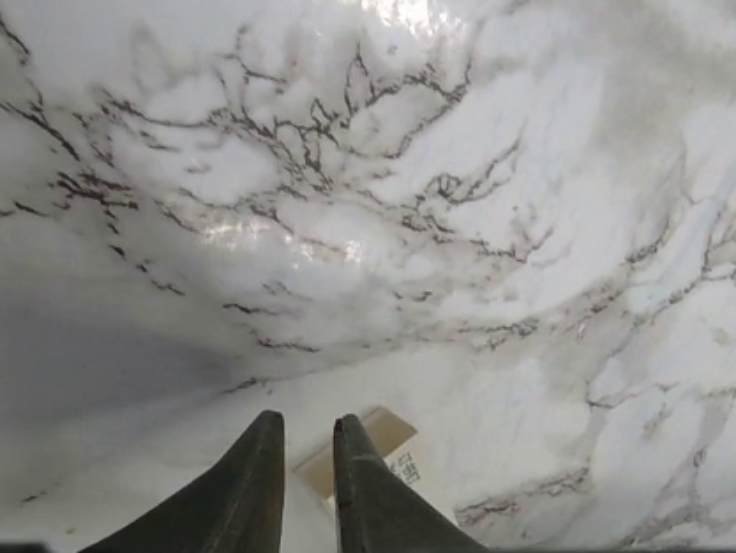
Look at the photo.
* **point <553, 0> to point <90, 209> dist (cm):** 10.9
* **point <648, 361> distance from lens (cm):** 25.6
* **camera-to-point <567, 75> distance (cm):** 17.3
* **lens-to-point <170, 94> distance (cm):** 12.4
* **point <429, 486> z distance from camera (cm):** 21.1
